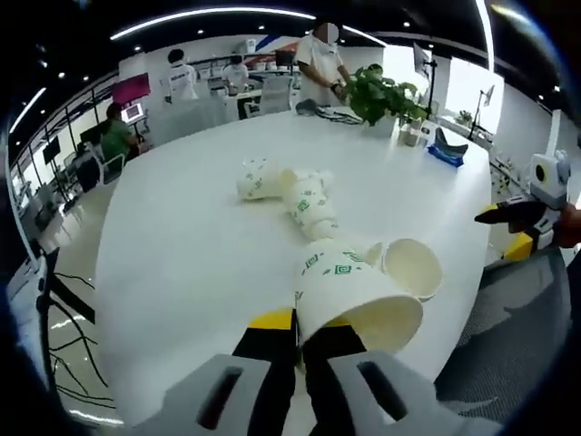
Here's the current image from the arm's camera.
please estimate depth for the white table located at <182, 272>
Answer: approx. 25.7 centimetres
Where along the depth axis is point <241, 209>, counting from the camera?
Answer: approx. 37.0 centimetres
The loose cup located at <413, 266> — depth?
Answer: approx. 17.7 centimetres
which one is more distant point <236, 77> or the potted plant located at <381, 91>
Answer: point <236, 77>
